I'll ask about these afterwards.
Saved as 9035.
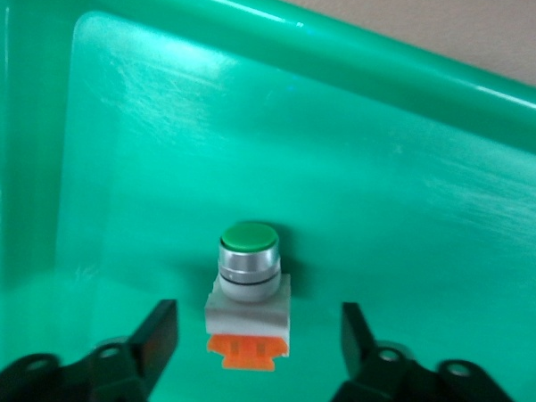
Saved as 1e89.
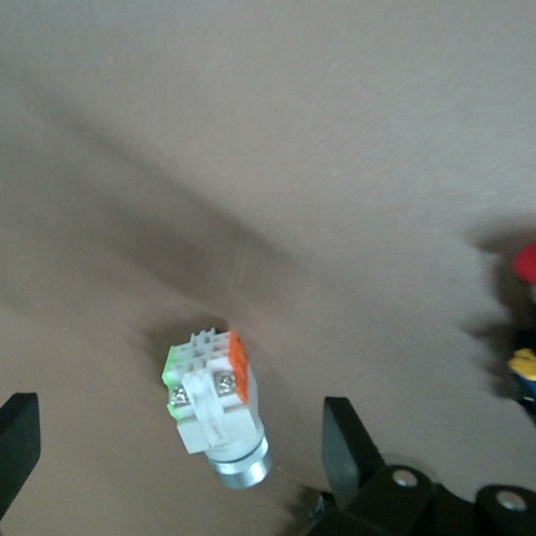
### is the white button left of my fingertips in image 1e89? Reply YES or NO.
NO

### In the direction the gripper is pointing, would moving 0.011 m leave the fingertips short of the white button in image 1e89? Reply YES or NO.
YES

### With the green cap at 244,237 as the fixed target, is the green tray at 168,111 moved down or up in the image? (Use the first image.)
down

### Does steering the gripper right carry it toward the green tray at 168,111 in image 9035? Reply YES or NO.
NO

